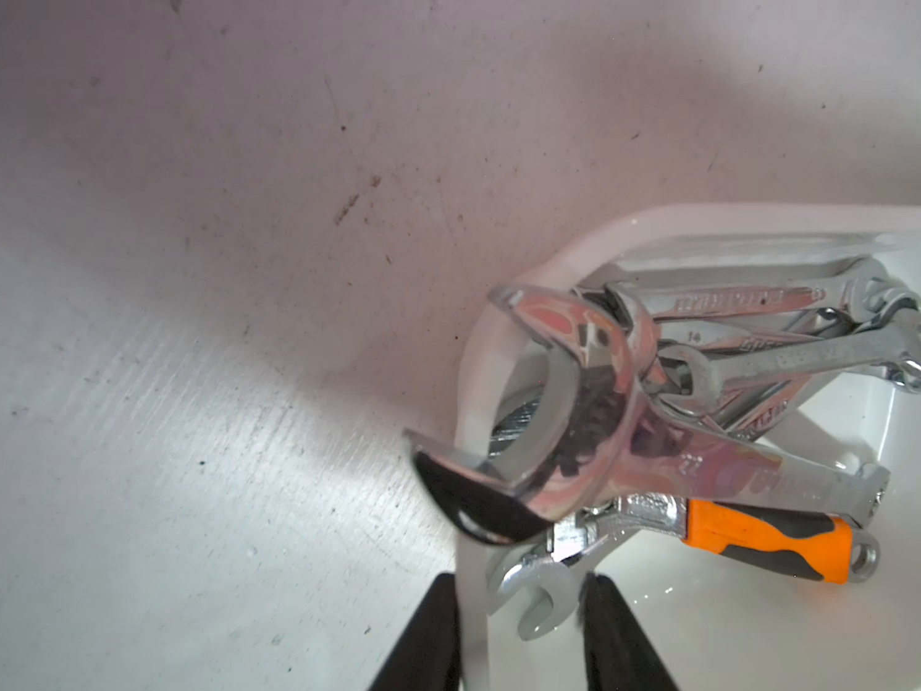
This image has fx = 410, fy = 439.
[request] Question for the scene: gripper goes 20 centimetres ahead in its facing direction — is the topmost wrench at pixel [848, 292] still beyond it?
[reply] no
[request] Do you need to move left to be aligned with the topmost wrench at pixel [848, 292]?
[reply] no
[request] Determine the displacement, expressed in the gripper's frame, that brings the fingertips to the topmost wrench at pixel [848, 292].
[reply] right: 13.6 centimetres, up: 3.6 centimetres and forward: 10.3 centimetres
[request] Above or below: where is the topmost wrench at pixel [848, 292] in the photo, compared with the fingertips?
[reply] above
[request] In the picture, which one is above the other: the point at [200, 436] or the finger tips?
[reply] the point at [200, 436]
